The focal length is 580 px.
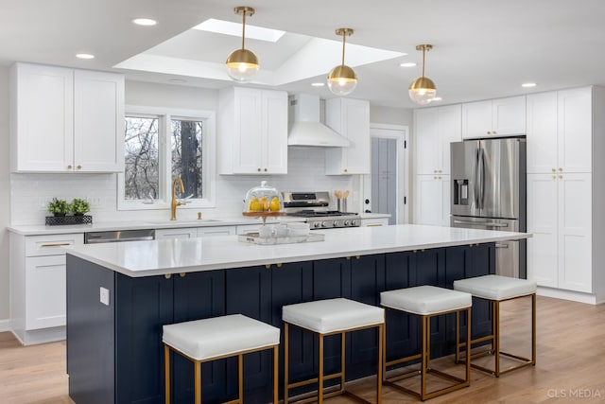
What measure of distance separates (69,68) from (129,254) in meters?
2.59

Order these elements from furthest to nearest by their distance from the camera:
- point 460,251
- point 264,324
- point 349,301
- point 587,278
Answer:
point 587,278 > point 460,251 > point 349,301 > point 264,324

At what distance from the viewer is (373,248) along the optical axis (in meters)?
3.56

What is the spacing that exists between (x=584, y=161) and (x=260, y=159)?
11.4 ft

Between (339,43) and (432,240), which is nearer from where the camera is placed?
(432,240)

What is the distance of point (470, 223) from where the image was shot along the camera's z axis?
280 inches

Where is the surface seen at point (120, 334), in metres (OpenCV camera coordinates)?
(-0.91, 0.66, 2.92)

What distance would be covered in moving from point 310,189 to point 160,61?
2.53 m

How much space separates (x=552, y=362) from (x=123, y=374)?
3.04 m

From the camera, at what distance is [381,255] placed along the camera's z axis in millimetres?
4012

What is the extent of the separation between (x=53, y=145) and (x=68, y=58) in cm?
78

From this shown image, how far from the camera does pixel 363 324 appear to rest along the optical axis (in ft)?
10.5

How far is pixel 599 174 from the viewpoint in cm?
629

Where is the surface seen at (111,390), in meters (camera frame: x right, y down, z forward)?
(-0.98, 0.96, 2.97)

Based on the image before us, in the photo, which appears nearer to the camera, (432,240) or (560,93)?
(432,240)

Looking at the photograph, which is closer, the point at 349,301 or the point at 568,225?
the point at 349,301

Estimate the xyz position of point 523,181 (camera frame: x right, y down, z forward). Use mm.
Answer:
(2544, -240, 6719)

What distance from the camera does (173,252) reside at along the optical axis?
3303mm

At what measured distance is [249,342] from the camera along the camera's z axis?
2764 mm

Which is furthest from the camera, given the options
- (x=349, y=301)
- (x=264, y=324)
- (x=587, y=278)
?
(x=587, y=278)

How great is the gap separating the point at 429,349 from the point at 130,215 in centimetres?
321

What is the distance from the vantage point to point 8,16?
3.58 metres

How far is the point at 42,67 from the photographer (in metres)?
4.94
